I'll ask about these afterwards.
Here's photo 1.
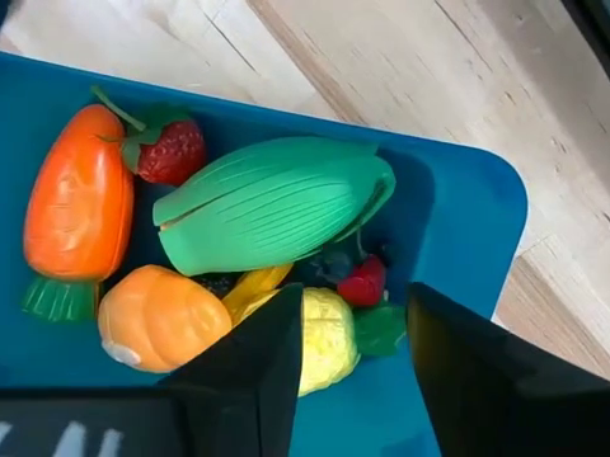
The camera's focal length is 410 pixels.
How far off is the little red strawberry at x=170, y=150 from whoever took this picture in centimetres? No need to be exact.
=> 16 centimeters
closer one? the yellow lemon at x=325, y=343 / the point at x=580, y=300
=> the yellow lemon at x=325, y=343
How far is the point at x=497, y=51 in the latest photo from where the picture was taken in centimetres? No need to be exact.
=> 17 centimeters
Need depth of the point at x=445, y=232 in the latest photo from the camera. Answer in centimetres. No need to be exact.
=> 17 centimeters
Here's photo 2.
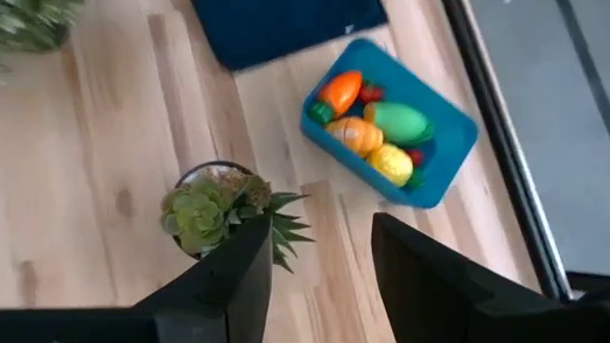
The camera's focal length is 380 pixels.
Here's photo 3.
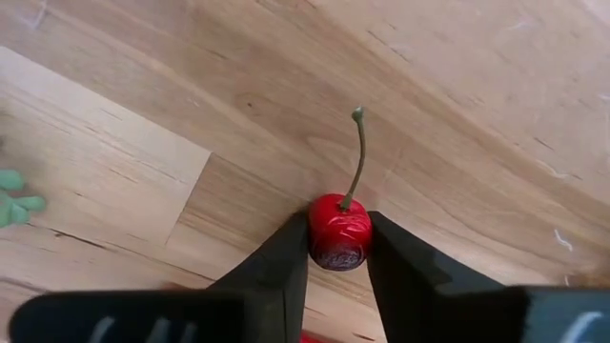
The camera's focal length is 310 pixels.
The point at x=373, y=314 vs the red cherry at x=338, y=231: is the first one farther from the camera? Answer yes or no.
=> yes
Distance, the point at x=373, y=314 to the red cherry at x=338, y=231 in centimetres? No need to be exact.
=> 7 centimeters
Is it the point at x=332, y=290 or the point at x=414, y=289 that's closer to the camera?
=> the point at x=414, y=289
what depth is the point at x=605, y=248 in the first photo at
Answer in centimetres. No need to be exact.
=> 18 centimeters
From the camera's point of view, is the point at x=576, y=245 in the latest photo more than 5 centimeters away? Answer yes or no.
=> yes
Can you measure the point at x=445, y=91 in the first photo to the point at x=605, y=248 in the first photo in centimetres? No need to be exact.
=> 10 centimeters
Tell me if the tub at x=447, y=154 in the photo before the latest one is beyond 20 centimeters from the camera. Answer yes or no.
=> yes
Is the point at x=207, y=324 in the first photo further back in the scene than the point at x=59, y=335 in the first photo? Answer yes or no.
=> no
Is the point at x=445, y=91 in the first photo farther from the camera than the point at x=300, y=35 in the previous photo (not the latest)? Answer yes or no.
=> no
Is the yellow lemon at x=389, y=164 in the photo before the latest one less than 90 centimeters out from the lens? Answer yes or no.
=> yes
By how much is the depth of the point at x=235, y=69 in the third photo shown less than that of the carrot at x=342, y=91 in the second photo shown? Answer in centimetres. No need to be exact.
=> 37 centimeters
